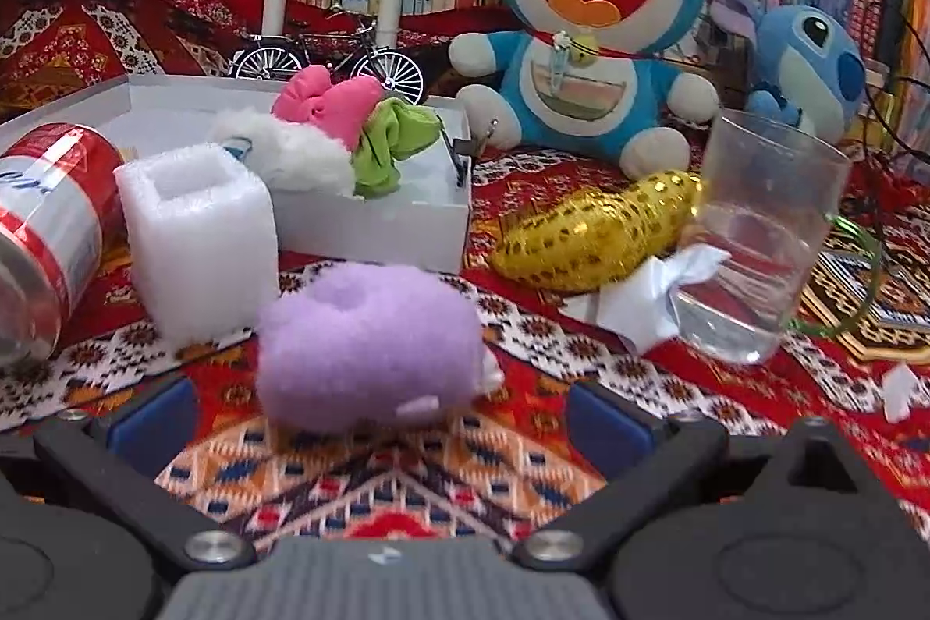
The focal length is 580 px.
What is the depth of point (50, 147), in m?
0.210
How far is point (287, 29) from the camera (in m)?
0.532
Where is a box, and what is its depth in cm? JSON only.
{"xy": [148, 114], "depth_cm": 46.7}
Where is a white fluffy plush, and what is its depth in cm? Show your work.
Pixel: (291, 156)
Endpoints: (209, 135), (354, 175)
Size in pixels = √((354 − 209)² + (175 − 135)²) = 150 px
Actual size ≈ 7.1 cm
Depth = focal length × actual size ÷ size in pixels = 580 × 7.1 ÷ 150 = 27.5 cm
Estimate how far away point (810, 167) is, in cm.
19.1
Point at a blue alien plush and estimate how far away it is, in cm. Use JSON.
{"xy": [807, 72], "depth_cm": 39.8}
